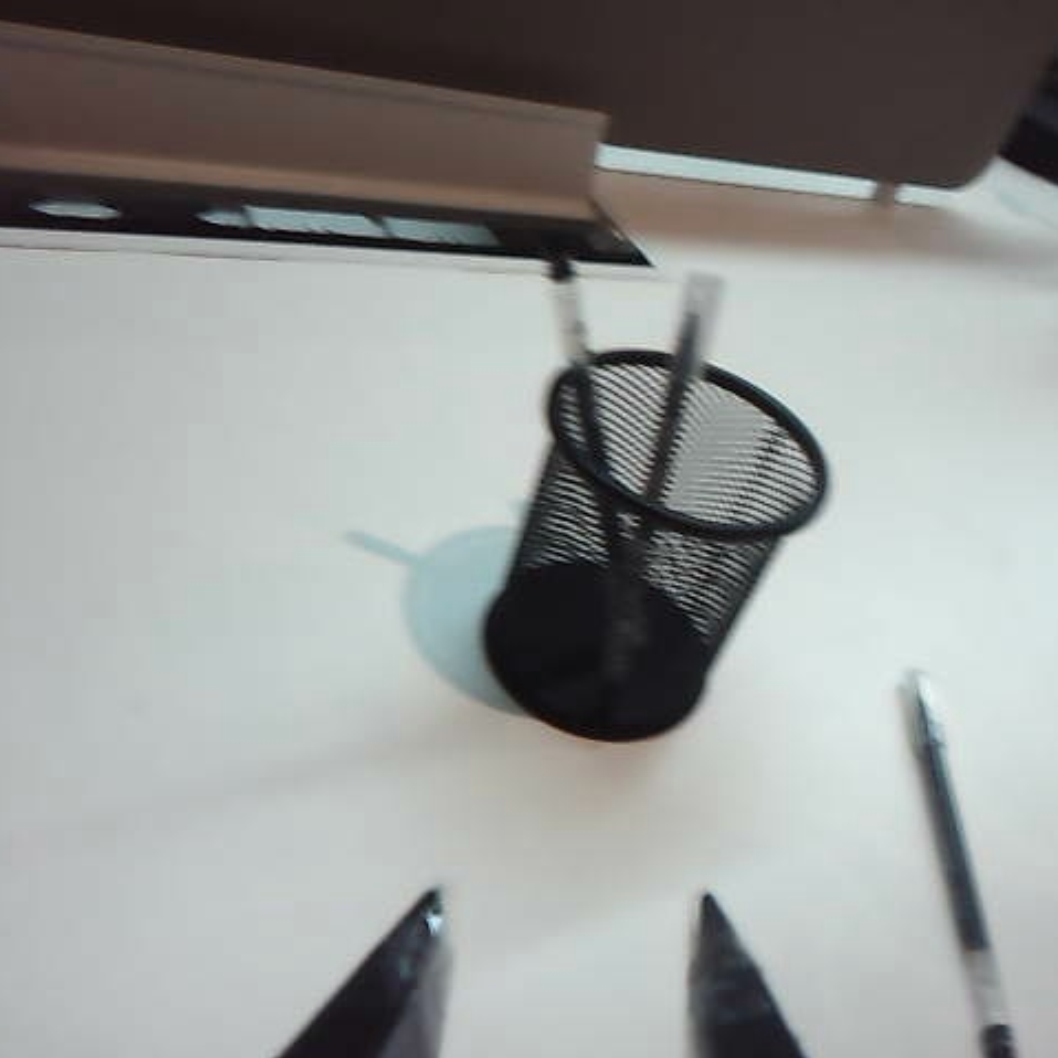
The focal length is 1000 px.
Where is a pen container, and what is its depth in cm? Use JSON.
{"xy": [643, 551], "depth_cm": 28.1}
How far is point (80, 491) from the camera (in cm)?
33.8
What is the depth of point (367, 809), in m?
0.283
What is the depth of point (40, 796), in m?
0.257
